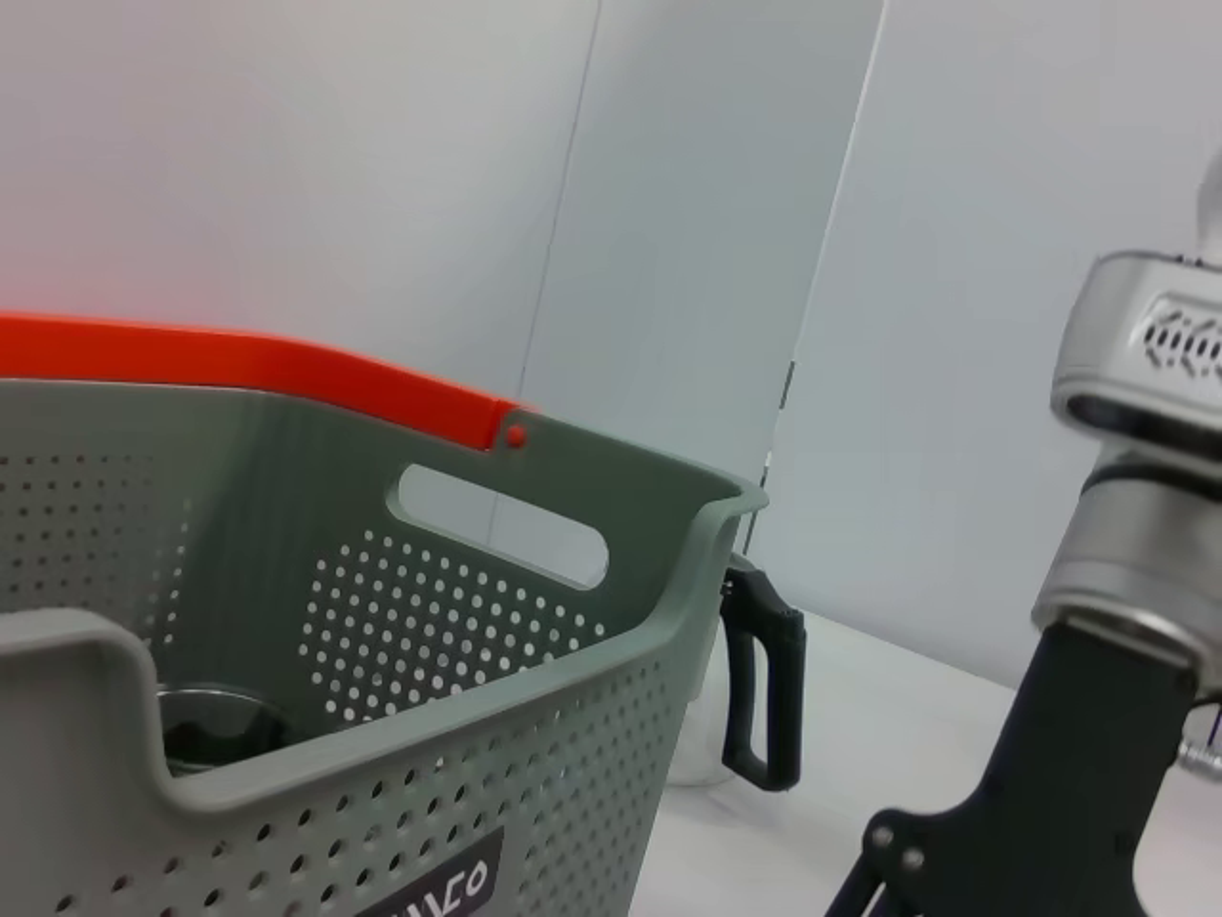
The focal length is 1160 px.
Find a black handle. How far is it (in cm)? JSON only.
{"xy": [753, 610], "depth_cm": 58.4}
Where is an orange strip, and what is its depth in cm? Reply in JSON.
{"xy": [41, 348], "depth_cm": 42.8}
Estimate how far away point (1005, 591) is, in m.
0.94
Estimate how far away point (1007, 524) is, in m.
0.94
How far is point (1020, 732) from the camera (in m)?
0.34
